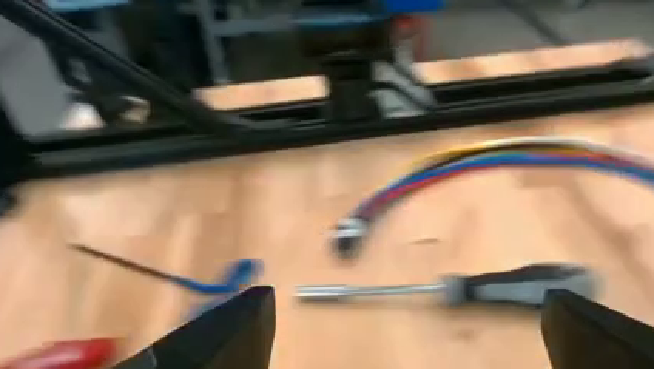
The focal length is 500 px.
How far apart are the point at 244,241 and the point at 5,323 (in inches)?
7.25

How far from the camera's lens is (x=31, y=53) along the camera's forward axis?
324.5 cm

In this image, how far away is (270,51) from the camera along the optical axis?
8.982 feet

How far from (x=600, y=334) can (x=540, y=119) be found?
1.598 ft

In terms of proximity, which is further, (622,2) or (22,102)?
(622,2)

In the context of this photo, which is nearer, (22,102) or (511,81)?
(511,81)

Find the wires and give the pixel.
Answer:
(563, 156)

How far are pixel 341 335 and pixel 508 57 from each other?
1.585 ft

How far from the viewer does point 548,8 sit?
314.8cm

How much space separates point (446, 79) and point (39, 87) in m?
2.734

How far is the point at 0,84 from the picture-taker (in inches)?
112.81

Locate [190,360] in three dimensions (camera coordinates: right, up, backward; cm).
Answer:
(-1.9, -2.4, -6.9)

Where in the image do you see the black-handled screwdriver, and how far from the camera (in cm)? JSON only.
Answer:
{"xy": [517, 286], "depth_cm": 31.5}

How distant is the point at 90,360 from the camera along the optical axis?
327mm

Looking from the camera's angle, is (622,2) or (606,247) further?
(622,2)

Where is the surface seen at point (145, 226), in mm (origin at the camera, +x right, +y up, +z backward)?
(-162, -38, -458)

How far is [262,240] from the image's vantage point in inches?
16.54

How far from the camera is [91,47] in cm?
48.1

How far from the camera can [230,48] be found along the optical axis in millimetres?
2733
